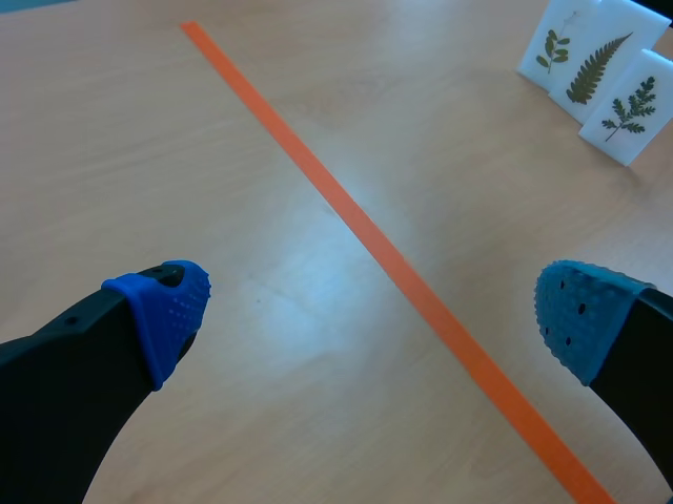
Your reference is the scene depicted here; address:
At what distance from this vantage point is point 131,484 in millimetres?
221

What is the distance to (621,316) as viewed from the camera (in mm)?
82

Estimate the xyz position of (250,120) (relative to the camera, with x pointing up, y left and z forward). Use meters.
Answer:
(0.125, 0.080, 0.368)

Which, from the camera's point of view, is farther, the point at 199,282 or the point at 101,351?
the point at 199,282

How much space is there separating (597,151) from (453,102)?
142mm

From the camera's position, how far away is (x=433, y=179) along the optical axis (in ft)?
1.149

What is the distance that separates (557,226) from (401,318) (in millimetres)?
160

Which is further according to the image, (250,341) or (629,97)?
(629,97)

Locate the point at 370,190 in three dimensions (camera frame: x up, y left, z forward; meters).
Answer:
(0.057, -0.025, 0.338)

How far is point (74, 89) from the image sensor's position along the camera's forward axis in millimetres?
369

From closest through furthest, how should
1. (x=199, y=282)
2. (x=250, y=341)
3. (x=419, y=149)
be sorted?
(x=199, y=282) < (x=250, y=341) < (x=419, y=149)

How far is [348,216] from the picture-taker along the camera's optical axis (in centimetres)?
32.3

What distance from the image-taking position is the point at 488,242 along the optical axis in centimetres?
32.2

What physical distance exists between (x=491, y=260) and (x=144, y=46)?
1.274 feet

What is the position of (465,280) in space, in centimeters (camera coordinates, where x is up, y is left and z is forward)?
(-1.5, -9.2, 30.3)

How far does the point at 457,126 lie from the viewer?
0.385 meters

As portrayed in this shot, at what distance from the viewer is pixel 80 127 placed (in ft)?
1.140

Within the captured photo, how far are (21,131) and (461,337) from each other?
38.6cm

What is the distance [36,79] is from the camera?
373mm

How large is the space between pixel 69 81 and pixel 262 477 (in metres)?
0.380

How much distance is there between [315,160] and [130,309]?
0.932ft

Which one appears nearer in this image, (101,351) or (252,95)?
(101,351)

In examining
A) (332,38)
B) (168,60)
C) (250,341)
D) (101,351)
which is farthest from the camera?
(332,38)
